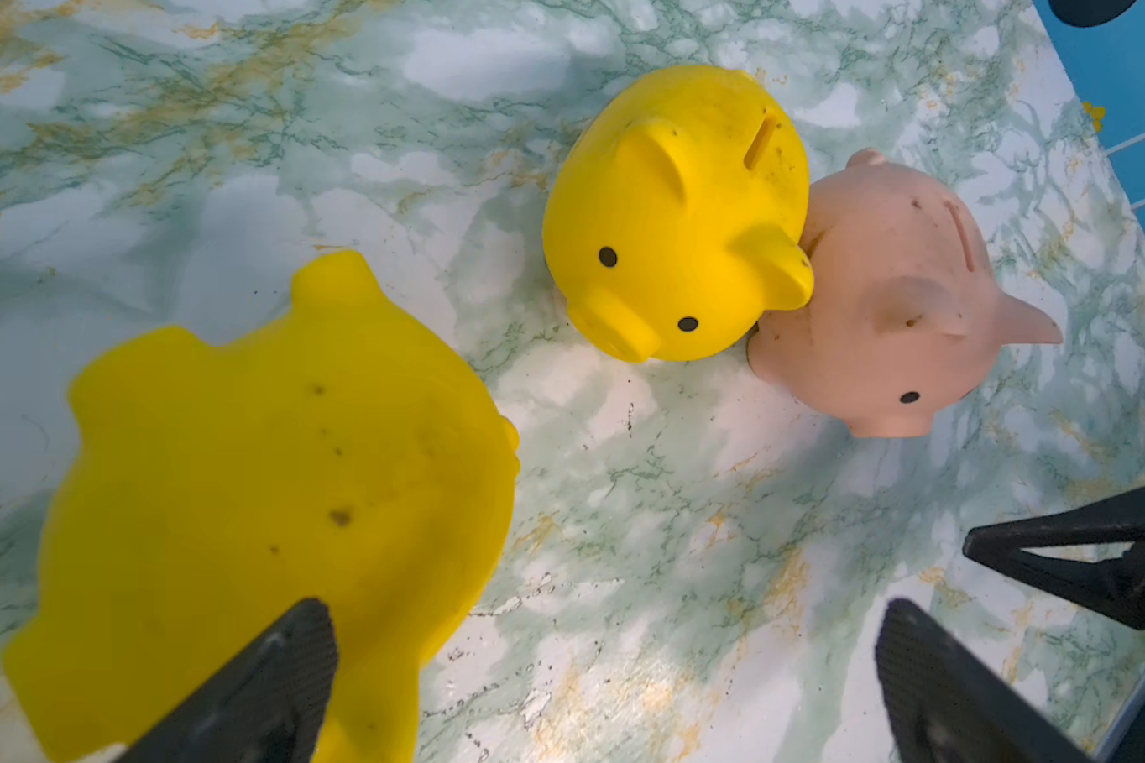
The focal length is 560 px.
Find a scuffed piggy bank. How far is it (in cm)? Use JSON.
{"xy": [677, 208], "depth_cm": 18.5}
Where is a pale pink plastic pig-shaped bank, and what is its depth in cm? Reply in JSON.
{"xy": [883, 352], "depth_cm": 22.5}
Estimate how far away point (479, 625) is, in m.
0.22
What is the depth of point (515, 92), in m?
0.28
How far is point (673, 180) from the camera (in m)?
0.18
